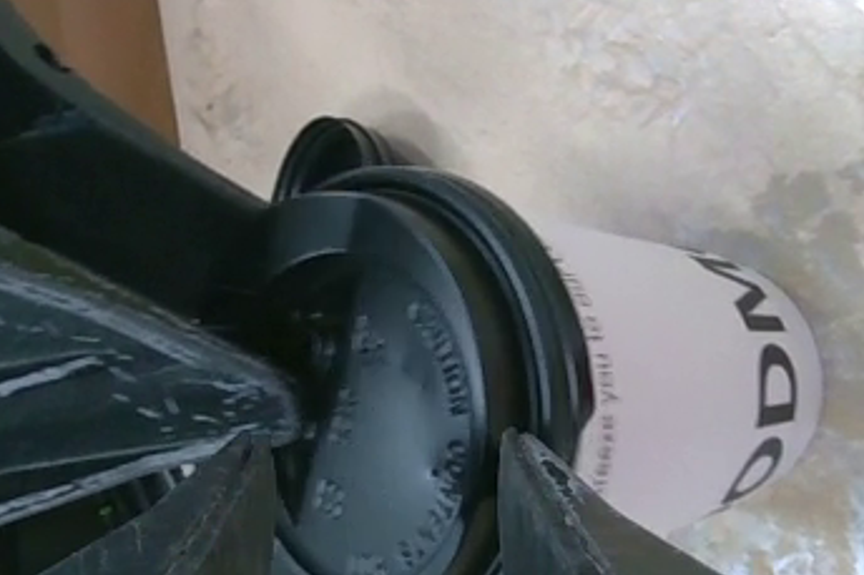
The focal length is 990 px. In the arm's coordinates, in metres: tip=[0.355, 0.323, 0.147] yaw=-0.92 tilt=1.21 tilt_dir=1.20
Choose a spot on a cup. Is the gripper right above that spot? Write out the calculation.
Cup: at (704, 355)
Going straight down, the gripper lands at: (644, 439)
Error right in the image: about 0.001 m
Error up in the image: about 0.017 m
Image right, in the arm's axes = (cos(yaw), sin(yaw)) = (cos(-0.92), sin(-0.92)) = (0.606, -0.796)
Image up, in the arm's axes = (-sin(yaw), cos(yaw)) = (0.796, 0.606)
Move = error right * image right + error up * image up = 0.001 * (0.606, -0.796) + 0.017 * (0.796, 0.606) = (0.014, 0.010) m
New position = tip + move = (0.355, 0.323) + (0.014, 0.010) = (0.369, 0.333) m
Distance to move = sqrt(0.014^2 + 0.010^2) = 0.017 m
Lined up (within 0.02 m)? 0.017 < 0.02, so yes
